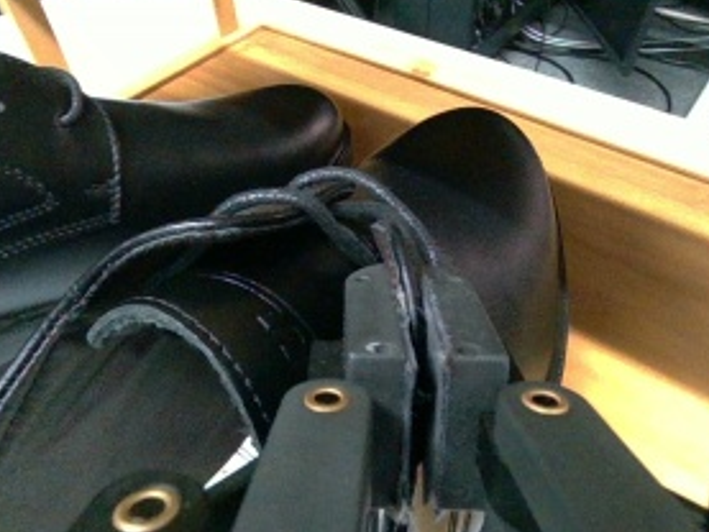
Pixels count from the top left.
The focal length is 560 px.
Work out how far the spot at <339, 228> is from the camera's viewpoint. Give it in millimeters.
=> Estimated at 132 mm.
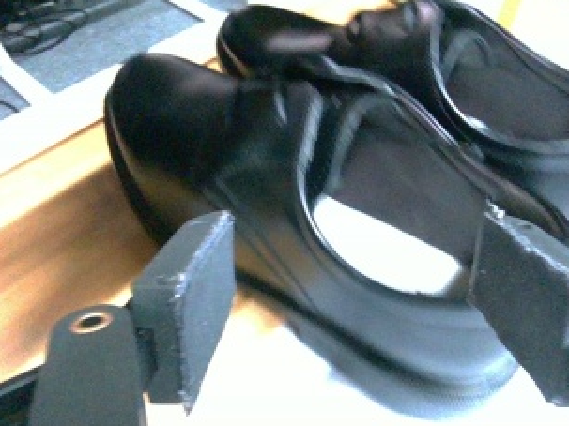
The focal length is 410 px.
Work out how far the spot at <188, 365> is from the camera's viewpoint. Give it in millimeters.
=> Estimated at 72 mm.
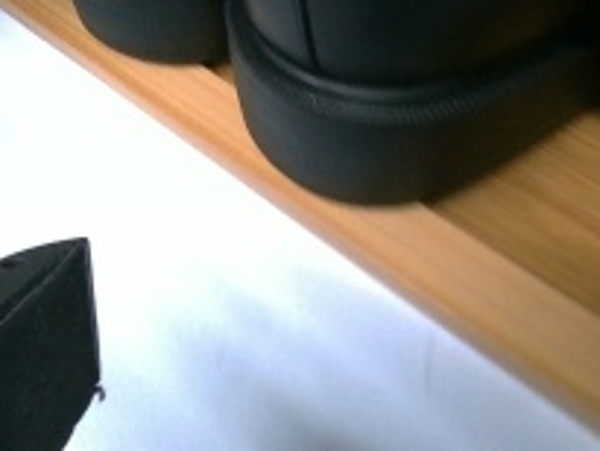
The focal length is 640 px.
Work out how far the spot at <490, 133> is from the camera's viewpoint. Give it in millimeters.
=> Estimated at 148 mm.
